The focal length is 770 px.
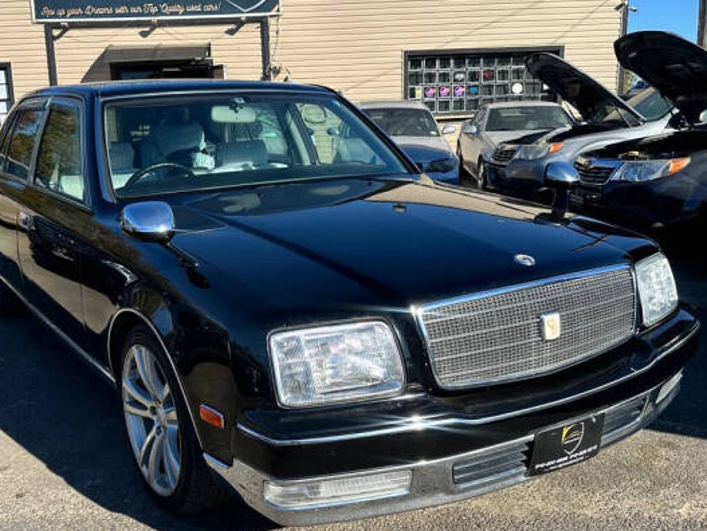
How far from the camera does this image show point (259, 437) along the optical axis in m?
2.16

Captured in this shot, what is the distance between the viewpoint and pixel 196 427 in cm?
243

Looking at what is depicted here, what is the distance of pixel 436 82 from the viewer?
17582 mm

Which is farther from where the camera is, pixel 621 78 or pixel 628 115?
pixel 621 78

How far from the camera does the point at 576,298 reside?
2603 mm

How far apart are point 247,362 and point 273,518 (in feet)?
1.56

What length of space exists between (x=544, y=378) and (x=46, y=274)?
2577 mm

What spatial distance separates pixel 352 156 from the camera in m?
3.97

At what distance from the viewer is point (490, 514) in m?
2.91

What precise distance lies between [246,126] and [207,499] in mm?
1893

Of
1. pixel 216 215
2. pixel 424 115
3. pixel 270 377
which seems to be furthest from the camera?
pixel 424 115

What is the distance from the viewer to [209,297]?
239 centimetres

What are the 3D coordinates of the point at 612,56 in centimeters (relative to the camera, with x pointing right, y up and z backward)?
(568, 458, -1748)

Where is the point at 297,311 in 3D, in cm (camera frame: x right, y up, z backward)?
(-16, -13, -222)

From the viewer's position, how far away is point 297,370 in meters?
2.20

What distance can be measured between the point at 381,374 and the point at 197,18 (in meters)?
15.8

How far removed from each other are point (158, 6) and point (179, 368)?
618 inches

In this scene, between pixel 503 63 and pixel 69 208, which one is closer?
pixel 69 208

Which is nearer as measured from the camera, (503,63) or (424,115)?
(424,115)

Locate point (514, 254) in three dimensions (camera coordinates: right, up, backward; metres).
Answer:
(0.53, 0.04, -2.61)

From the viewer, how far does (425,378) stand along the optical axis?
232cm

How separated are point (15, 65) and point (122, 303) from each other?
15.8 m

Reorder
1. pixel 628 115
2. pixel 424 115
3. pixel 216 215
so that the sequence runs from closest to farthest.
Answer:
pixel 216 215 < pixel 628 115 < pixel 424 115
